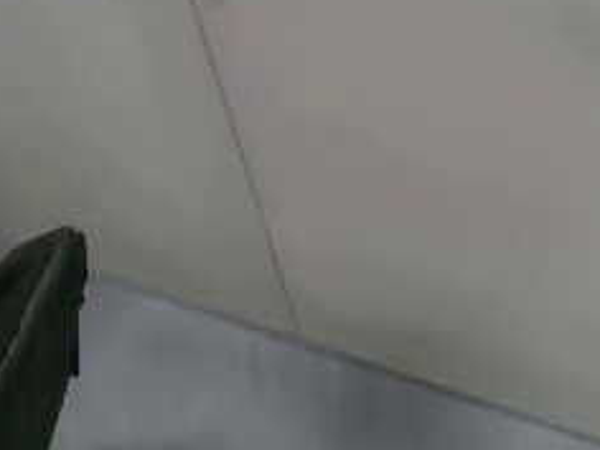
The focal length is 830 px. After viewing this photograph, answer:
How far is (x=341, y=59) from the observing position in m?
0.523

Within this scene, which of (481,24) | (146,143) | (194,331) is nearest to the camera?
(481,24)

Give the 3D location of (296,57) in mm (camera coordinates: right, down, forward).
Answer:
(-1, -107, 541)

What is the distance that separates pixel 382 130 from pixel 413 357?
307mm

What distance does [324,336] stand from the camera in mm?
845

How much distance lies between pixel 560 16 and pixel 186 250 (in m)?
0.496

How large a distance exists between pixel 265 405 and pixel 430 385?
18.3 cm

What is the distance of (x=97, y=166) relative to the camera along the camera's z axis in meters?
0.781

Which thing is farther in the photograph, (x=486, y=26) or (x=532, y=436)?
(x=532, y=436)

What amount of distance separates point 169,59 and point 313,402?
0.435 meters

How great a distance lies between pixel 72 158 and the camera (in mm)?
795

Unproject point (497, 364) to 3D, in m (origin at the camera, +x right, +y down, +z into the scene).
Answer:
(0.177, 0.125, 0.722)

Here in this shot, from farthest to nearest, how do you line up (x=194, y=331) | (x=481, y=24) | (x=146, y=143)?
(x=194, y=331), (x=146, y=143), (x=481, y=24)

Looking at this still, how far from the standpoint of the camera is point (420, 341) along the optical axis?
754mm

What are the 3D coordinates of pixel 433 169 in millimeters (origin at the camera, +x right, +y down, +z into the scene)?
(92, -37, 561)

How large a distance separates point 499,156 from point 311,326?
369 millimetres

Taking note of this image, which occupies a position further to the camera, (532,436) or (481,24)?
(532,436)

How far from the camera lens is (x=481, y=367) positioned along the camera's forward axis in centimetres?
74.1

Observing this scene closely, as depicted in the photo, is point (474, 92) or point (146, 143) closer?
point (474, 92)

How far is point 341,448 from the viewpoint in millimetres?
849

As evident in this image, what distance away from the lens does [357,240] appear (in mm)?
676

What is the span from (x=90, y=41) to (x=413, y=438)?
1.618 feet

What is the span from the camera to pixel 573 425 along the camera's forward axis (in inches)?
29.19
